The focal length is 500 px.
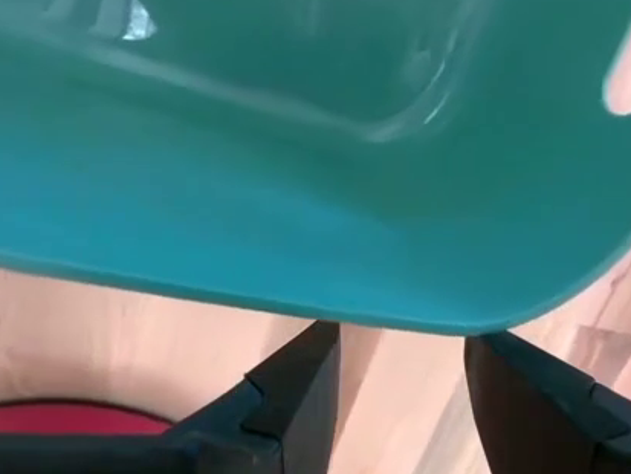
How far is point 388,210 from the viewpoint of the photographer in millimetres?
130

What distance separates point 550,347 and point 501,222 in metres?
0.130

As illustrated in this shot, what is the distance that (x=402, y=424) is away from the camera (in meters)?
0.213

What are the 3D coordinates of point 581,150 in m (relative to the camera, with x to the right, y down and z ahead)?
(0.058, -0.019, 0.103)

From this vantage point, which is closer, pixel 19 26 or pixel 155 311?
pixel 19 26

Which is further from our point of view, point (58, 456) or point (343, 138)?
point (343, 138)

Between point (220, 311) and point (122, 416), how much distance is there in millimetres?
52

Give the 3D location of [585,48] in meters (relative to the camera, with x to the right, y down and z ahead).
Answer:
(0.063, -0.044, 0.111)

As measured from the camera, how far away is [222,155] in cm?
12.9

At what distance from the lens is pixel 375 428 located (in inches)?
8.29

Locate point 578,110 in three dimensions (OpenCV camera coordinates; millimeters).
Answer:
(59, -29, 107)

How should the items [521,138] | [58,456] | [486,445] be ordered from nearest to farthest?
[58,456], [486,445], [521,138]

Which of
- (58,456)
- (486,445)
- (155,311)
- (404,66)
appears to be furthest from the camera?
(155,311)

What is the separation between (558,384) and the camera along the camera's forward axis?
69 millimetres

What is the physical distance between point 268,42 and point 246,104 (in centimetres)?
1.7

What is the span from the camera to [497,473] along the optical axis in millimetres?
83

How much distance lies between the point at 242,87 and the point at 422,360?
0.126 meters

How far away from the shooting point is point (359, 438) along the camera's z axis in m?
0.211

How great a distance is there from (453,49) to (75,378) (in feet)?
0.523

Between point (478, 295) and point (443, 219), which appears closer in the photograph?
point (478, 295)

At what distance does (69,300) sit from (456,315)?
4.90 inches

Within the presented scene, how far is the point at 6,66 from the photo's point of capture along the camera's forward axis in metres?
0.121

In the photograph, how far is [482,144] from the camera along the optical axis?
0.129 m
